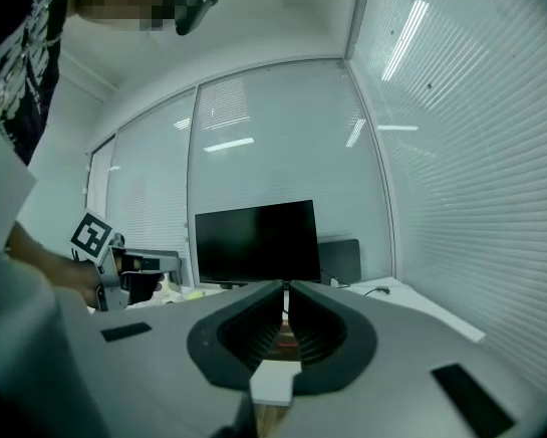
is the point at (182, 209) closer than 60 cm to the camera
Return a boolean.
false
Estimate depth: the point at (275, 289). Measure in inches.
3.8
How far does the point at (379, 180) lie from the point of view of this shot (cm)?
74.3
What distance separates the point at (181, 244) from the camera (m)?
0.973
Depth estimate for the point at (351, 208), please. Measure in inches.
30.6
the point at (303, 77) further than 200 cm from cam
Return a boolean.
false
